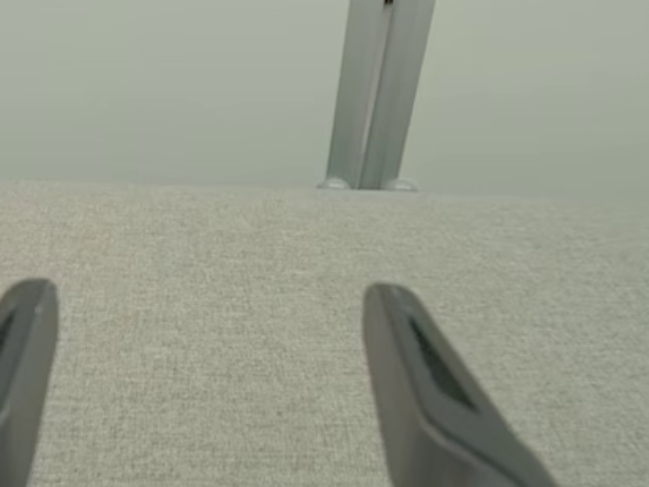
**Question:** The spot at x=130, y=266 — depth?
**Answer:** ~14.1 in

**Question:** The spot at x=174, y=334 — depth?
**Answer:** ~12.4 in

**Question:** The spot at x=116, y=176 — depth?
**Answer:** ~29.9 in

**Question:** The spot at x=491, y=256 — depth?
**Answer:** ~16.2 in

**Question:** The spot at x=106, y=29 — depth?
**Answer:** ~27.2 in

**Question:** The spot at x=264, y=405 — depth?
**Answer:** ~11.2 in

